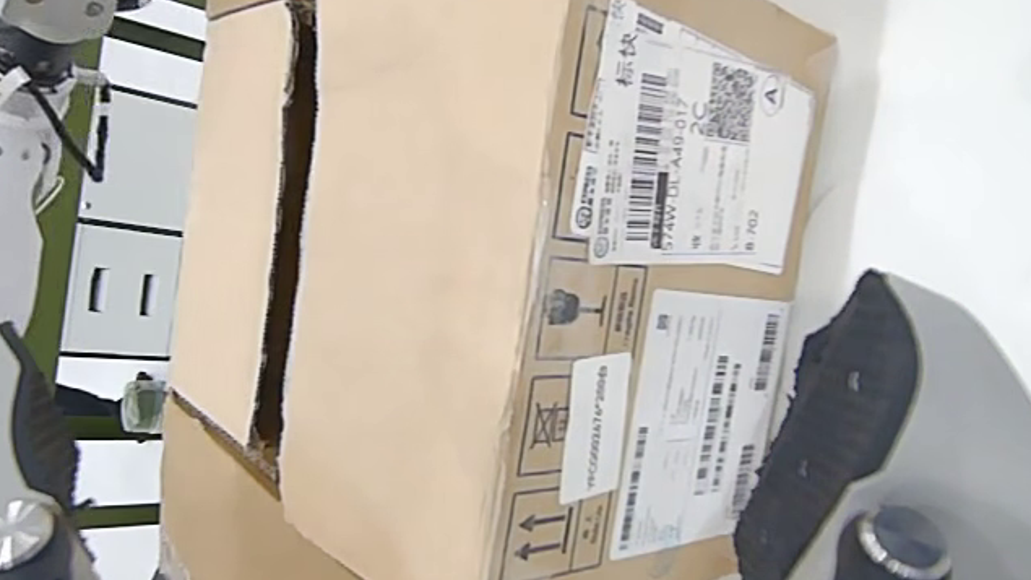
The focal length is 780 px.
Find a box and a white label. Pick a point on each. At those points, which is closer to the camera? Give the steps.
Box: at (502, 179), depth ≈ 23.9 cm
White label: at (711, 351), depth ≈ 29.3 cm
Comparison: 23.9 < 29.3
Closer to the camera: box
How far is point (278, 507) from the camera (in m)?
0.354
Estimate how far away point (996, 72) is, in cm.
27.4
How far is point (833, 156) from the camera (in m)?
0.323
